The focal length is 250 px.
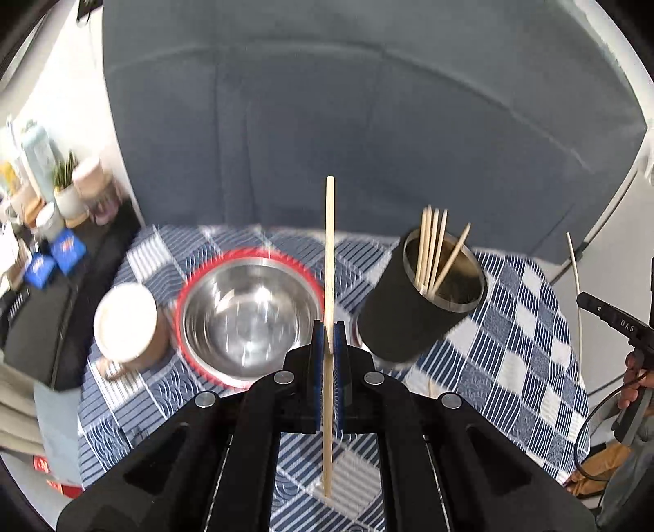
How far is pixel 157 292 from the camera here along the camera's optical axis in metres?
0.323

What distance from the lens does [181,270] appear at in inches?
13.97

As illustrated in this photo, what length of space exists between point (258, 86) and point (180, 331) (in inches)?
11.85

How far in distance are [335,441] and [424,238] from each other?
258 mm

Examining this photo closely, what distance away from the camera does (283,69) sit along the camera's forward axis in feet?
0.731

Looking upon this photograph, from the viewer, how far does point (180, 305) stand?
0.264m

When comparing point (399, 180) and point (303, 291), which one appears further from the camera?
point (399, 180)

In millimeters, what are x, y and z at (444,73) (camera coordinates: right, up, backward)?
(148, 241, -218)

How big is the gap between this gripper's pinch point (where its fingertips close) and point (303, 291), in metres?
0.185

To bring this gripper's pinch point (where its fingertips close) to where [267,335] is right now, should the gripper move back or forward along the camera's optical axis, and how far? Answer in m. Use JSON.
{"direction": "forward", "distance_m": 0.180}

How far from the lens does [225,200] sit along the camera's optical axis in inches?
14.84

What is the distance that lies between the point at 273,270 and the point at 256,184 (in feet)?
0.453

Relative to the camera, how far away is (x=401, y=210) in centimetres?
41.2

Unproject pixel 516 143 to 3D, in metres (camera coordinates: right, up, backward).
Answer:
(0.311, 0.200, -0.284)

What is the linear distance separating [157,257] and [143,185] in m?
0.129

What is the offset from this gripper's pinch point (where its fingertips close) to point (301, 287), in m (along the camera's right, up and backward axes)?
(-0.030, 0.008, -0.185)

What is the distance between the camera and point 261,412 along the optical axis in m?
0.062

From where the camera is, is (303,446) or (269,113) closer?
(303,446)

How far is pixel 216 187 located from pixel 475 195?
44.1 centimetres

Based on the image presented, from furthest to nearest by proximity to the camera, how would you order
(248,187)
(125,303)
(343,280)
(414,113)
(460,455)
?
(343,280), (248,187), (414,113), (125,303), (460,455)

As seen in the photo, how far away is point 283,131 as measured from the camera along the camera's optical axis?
29.2cm

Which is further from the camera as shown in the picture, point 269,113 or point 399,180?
point 399,180

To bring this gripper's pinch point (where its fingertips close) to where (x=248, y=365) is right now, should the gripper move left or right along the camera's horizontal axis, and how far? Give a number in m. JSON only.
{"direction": "left", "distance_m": 0.093}

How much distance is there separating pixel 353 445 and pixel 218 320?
233 millimetres

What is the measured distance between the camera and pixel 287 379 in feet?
0.255

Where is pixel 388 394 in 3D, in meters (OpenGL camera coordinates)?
(0.020, -0.041, -0.071)

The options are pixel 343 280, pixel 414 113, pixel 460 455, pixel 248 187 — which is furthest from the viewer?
pixel 343 280
